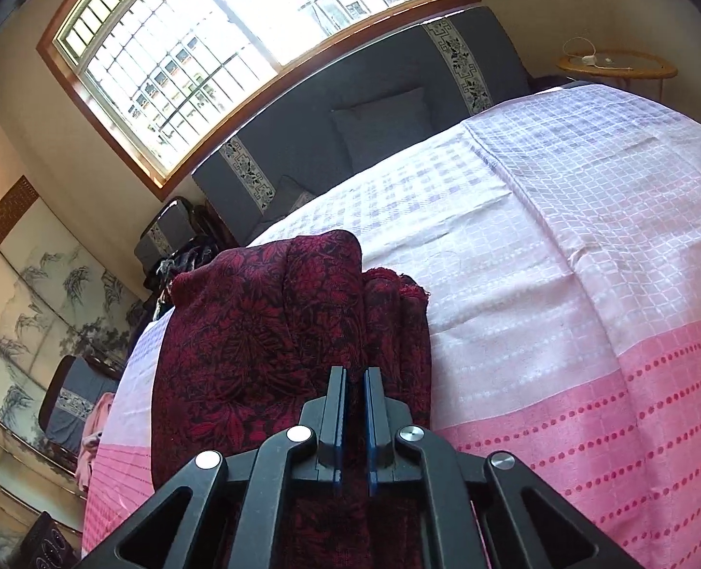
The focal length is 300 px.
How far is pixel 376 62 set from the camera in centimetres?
90.1

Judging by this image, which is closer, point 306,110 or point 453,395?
point 453,395

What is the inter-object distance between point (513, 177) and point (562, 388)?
0.669 ft

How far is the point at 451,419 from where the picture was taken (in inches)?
6.03

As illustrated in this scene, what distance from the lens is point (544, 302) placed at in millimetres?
164

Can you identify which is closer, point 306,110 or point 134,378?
point 134,378

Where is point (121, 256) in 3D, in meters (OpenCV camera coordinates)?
(-1.579, -0.212, 1.601)

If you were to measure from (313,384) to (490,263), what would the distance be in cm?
16.1

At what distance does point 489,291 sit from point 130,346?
7.116 feet

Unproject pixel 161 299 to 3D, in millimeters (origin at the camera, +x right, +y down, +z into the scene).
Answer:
(-810, 56, 1083)

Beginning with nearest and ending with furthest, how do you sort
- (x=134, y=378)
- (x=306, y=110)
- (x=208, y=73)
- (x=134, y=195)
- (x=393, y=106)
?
(x=134, y=378), (x=393, y=106), (x=306, y=110), (x=208, y=73), (x=134, y=195)

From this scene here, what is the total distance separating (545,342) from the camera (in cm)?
14.8

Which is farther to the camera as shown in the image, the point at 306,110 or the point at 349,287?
the point at 306,110

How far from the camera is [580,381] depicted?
119 mm

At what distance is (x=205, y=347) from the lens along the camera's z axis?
0.546ft

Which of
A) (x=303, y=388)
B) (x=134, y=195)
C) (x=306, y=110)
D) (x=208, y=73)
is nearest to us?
(x=303, y=388)

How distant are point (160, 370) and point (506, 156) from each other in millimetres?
389

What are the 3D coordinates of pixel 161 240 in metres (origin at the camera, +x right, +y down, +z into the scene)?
(-1.098, -0.267, 1.464)

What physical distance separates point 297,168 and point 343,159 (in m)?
0.207

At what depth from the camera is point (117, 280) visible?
164.5cm

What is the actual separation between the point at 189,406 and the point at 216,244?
116.0cm

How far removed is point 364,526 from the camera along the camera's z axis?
93 millimetres

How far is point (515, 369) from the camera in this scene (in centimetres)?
15.0
